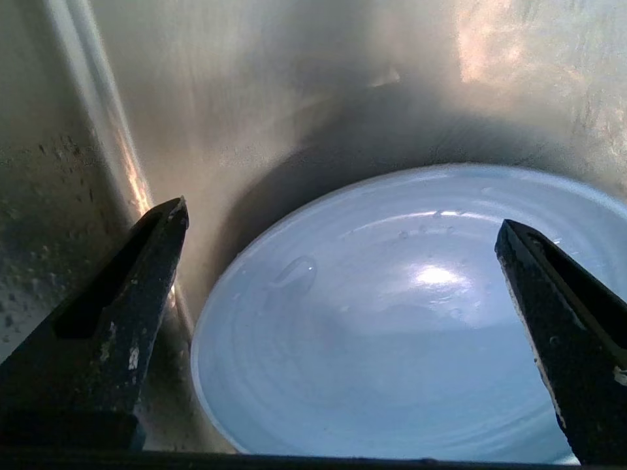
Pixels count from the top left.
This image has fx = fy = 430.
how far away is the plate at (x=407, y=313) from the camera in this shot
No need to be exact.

18 centimeters

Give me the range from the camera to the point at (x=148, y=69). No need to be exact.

13 centimeters

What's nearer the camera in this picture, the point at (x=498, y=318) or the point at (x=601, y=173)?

the point at (x=601, y=173)

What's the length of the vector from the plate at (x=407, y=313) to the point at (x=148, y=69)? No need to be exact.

14 centimeters

